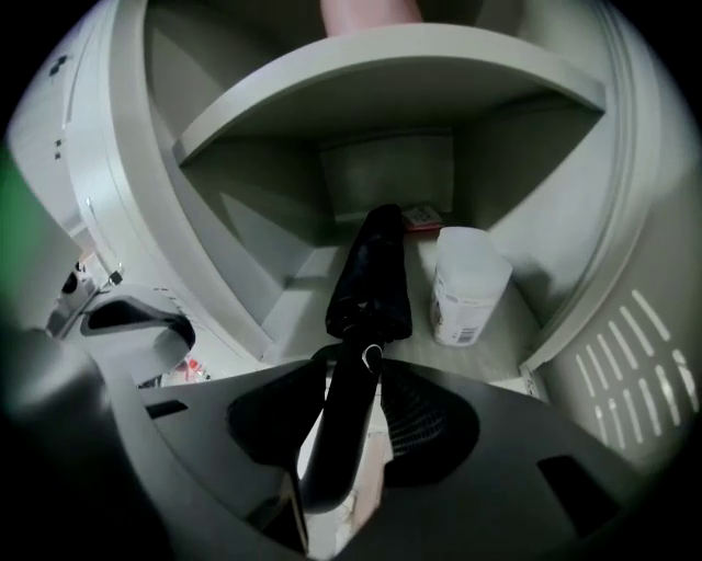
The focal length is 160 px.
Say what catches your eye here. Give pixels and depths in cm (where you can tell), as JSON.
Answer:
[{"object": "small red box", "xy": [419, 216], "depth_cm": 33.4}, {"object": "black folded umbrella", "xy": [371, 274]}, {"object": "shelf", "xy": [384, 82]}, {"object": "open vented door", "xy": [647, 361]}, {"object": "white jar", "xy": [466, 287], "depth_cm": 9.0}]

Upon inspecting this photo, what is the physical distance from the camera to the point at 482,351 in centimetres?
11.8

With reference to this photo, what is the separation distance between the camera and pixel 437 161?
306mm

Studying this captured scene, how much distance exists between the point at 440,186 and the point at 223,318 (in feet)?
1.518

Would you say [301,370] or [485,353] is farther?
[485,353]

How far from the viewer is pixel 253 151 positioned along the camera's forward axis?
0.549 feet

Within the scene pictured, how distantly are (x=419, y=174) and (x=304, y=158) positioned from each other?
0.844 feet

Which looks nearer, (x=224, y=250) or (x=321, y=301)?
(x=224, y=250)

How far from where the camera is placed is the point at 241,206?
16.2cm

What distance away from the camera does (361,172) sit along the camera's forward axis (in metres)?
0.356

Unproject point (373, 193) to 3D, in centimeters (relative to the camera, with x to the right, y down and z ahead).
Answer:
(5.1, -21.0, 38.2)

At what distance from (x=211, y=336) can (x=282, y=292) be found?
117 millimetres

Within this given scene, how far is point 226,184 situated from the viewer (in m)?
0.139

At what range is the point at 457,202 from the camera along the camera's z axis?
324 millimetres

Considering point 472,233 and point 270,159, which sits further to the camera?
point 270,159

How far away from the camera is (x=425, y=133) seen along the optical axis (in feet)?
0.897

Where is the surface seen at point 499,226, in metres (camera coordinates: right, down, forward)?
(0.214, -0.076, 0.190)

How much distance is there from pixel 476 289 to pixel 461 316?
0.024 metres
